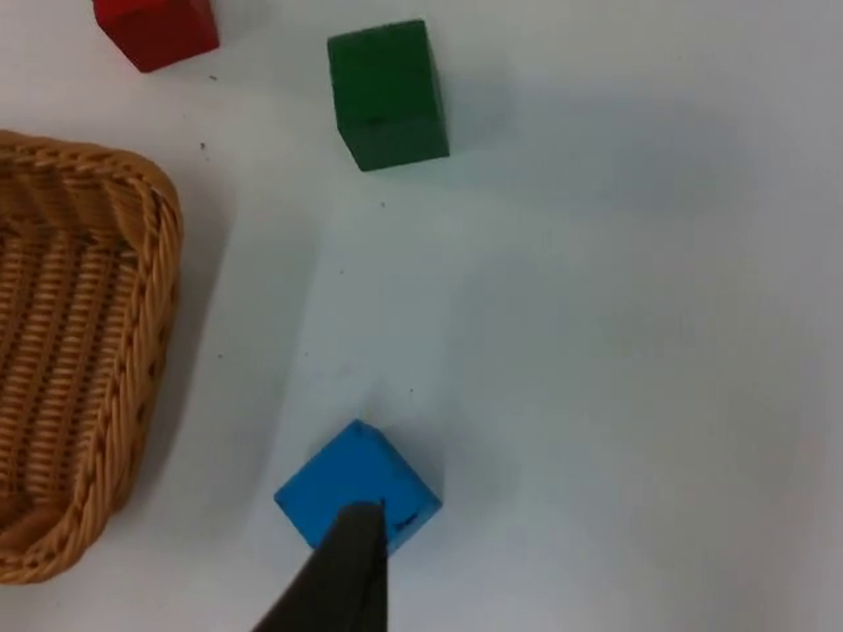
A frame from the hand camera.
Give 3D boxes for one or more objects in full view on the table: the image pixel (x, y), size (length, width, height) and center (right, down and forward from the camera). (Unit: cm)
green cube: [389, 108], [5.1, 4.9, 5.0], [-1.4, -10.8, 41.1] cm

